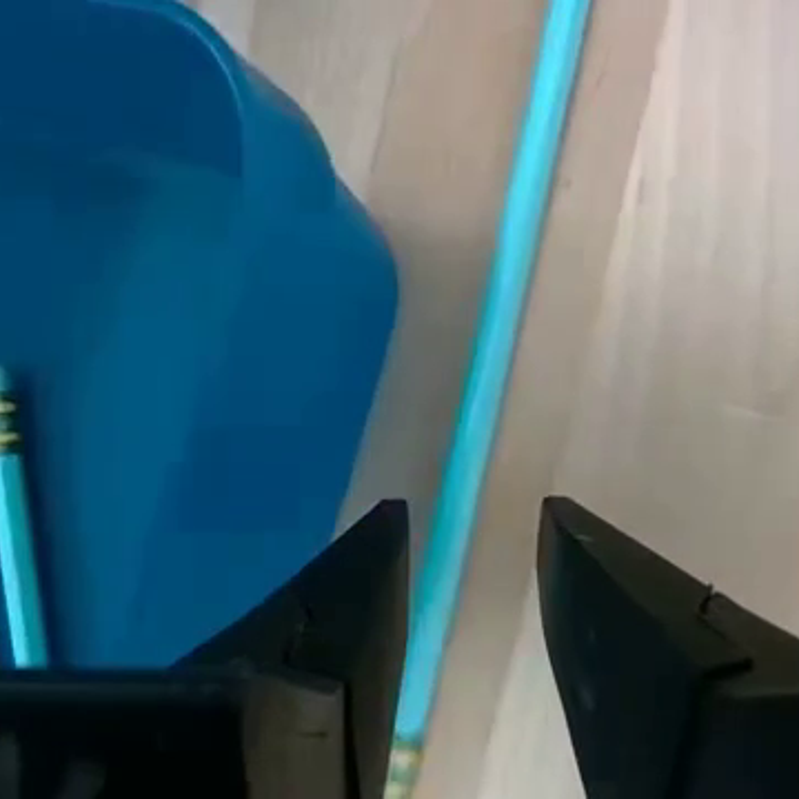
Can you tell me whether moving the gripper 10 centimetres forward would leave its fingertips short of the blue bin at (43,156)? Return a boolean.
false
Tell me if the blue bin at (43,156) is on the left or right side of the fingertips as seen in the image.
left
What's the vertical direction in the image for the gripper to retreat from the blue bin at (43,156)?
down
